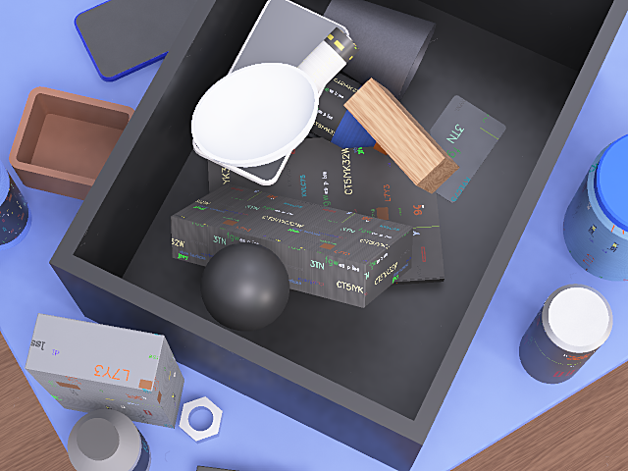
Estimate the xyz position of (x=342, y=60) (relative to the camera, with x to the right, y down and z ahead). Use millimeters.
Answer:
(23, -138, 1121)

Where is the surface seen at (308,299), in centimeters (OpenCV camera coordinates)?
(-0.5, 5.4, 120.0)

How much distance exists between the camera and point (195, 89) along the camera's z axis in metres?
1.158

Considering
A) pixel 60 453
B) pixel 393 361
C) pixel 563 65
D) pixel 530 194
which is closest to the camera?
pixel 530 194

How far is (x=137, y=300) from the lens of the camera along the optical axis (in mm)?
1027

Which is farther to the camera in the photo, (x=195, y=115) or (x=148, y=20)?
(x=148, y=20)

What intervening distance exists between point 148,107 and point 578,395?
1.122 m

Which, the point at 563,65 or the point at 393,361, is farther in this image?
the point at 563,65

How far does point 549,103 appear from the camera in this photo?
1.250 metres

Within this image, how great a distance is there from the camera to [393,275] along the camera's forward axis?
3.599ft

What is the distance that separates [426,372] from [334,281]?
0.160m

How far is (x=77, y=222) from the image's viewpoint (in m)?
1.044

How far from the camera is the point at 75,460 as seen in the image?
1.078 metres

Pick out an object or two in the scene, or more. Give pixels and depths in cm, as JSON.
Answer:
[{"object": "nut", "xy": [193, 408], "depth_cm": 116.0}, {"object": "bowl", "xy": [255, 115], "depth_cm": 112.5}]

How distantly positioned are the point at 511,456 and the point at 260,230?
1.001m

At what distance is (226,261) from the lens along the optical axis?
1044 millimetres

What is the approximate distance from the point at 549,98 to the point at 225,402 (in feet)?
1.273

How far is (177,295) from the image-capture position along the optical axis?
3.939 feet
